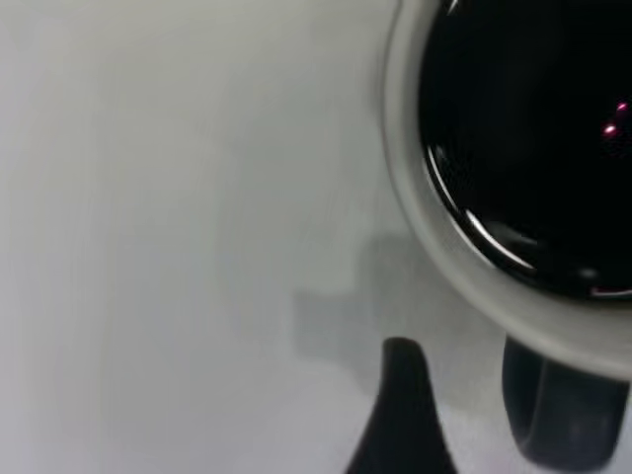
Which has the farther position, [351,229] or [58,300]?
[58,300]

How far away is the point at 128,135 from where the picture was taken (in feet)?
0.753

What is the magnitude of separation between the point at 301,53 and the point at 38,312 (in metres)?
0.154

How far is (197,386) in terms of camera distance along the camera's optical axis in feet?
0.800

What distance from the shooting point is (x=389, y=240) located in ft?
0.702

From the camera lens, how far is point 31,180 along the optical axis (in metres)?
0.244

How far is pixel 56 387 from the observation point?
26.4cm

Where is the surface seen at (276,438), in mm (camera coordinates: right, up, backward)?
(-18, -77, -240)

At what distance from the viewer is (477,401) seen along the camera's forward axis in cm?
21.9

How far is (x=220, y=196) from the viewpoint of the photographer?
22.6 centimetres

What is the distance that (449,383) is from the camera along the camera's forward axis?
220 millimetres

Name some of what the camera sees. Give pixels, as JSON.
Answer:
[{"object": "handle", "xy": [563, 415]}]

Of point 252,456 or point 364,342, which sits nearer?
point 364,342

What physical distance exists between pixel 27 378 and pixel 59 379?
0.64 inches

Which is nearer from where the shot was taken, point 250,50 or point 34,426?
point 250,50

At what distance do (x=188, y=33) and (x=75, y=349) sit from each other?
137mm

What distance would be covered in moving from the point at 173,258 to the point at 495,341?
124mm

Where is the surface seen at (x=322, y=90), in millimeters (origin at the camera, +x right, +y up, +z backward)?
(0, 53, -208)
